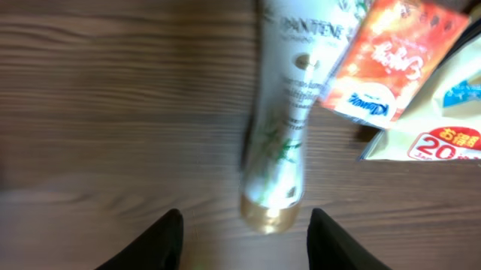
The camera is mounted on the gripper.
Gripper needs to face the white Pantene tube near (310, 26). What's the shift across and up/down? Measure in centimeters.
4 to the right / 7 up
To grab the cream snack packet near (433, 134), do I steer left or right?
right
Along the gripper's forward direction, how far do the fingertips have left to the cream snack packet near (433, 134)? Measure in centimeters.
7
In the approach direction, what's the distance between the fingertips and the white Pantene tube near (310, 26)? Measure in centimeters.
7
